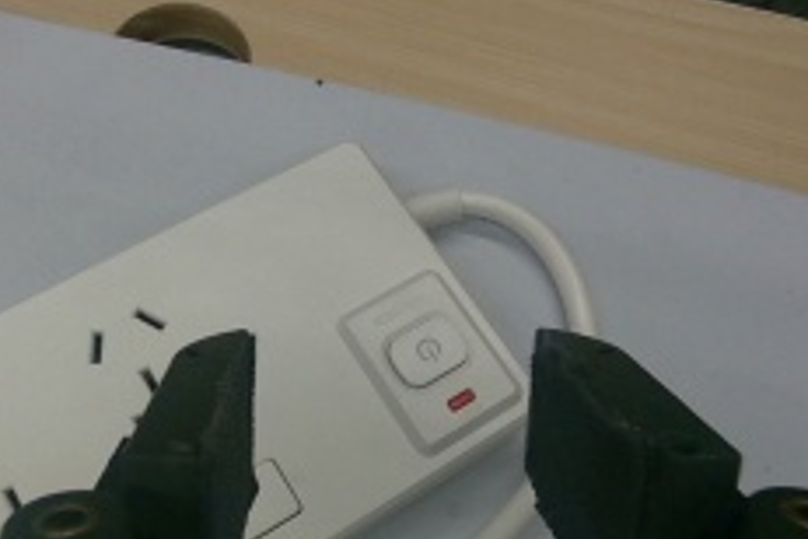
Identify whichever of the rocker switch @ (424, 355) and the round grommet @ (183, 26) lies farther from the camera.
The round grommet, by depth.

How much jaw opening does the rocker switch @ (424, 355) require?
That'd be about 1.8 cm.

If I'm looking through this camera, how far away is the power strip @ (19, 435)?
16.8 cm or so.

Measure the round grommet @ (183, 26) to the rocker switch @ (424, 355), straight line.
16.9 cm

